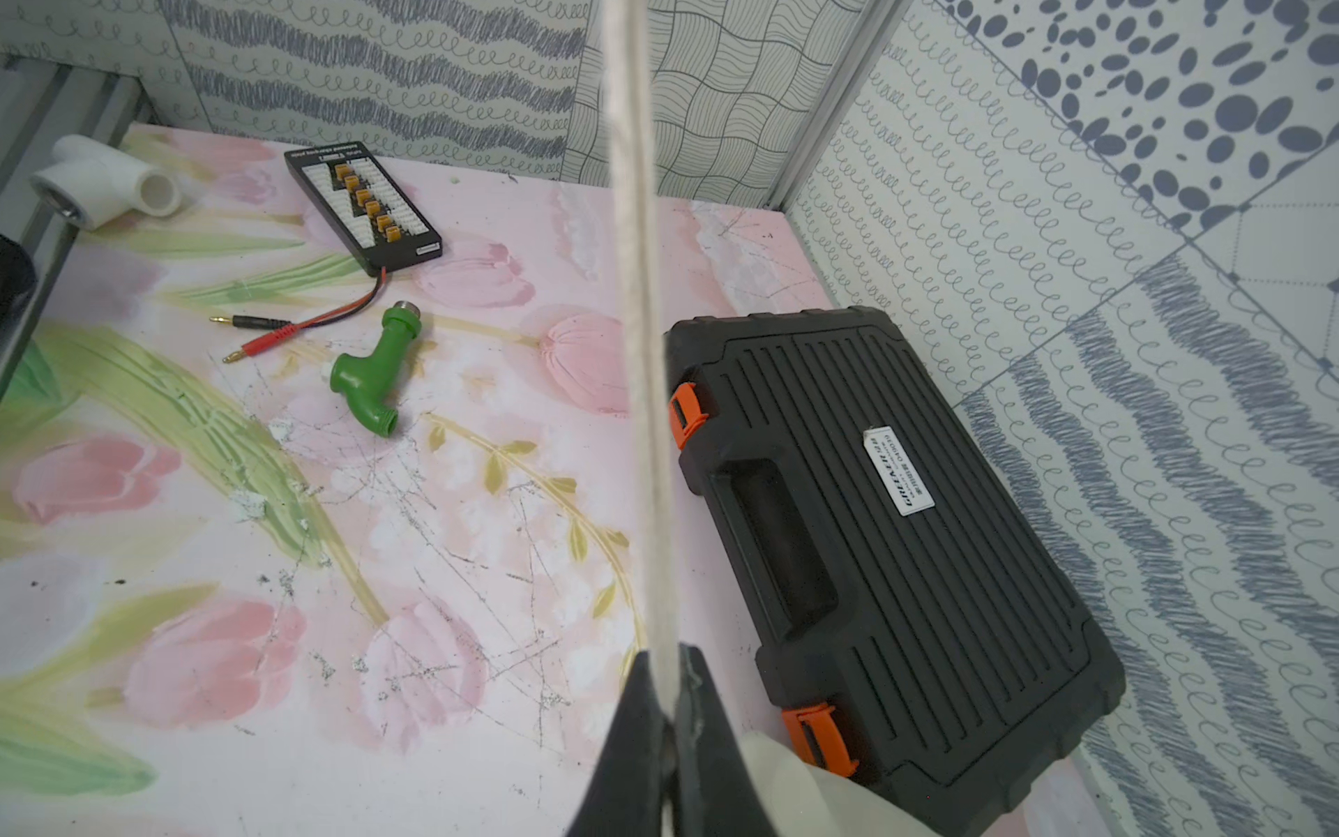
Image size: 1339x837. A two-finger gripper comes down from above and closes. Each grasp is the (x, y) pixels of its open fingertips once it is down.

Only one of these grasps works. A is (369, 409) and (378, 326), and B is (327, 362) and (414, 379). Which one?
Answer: B

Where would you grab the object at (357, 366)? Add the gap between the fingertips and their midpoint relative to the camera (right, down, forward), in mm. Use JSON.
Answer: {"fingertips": [[326, 363], [416, 376]], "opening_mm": 60, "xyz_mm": [-222, -27, 357]}

